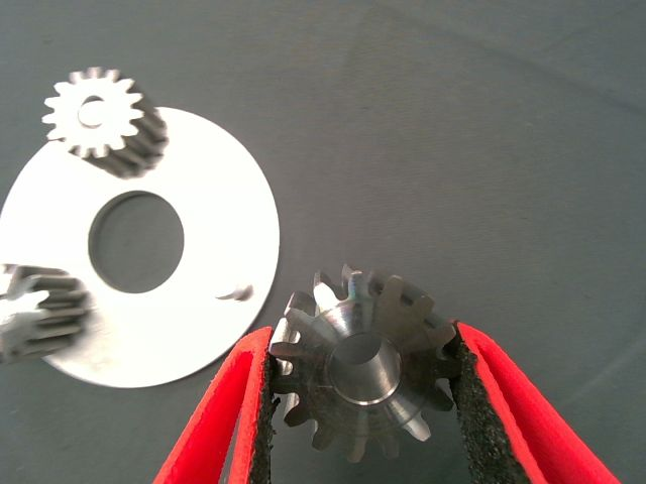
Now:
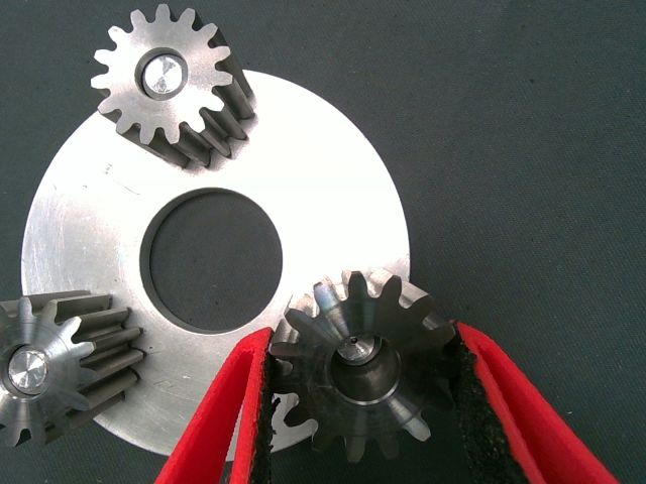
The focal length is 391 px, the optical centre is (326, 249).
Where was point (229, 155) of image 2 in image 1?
[149, 167]
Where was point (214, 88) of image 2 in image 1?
[131, 120]
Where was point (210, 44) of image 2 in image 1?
[127, 92]
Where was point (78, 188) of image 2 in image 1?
[39, 193]
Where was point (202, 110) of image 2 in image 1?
[122, 136]
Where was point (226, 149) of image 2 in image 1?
[145, 163]
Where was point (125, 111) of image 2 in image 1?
[68, 137]
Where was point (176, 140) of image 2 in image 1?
[102, 156]
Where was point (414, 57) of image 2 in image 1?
[283, 94]
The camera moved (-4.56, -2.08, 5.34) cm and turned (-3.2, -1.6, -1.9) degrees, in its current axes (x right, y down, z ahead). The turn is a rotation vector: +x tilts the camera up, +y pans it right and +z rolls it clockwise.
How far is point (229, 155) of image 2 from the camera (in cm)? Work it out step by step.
Match in image 1: (149, 167)
Lens distortion: small
Corrected for the turn = (149, 167) rotated by (3.2, 1.6, 1.9) degrees = (163, 139)
Shift in x = 163 - 229 = -66 px
Pixels from centre = 163 - 326 = -163 px
Depth = (focal length * move right - pixels from centre * move ahead) / shift = (391 * (-4.56) - (-163) * 5.34) / (-66) = (-1782.96 - (-870.42)) / (-66) = -912.54 / (-66) = 13.8 cm
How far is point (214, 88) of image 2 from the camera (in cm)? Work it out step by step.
Match in image 1: (131, 120)
Lens distortion: small
Corrected for the turn = (131, 120) rotated by (3.2, 1.6, 1.9) degrees = (145, 91)
Shift in x = 145 - 214 = -69 px
Pixels from centre = 145 - 326 = -181 px
Depth = (focal length * move right - pixels from centre * move ahead) / shift = (391 * (-4.56) - (-181) * 5.34) / (-69) = (-1782.96 - (-966.54)) / (-69) = -816.42 / (-69) = 11.8 cm
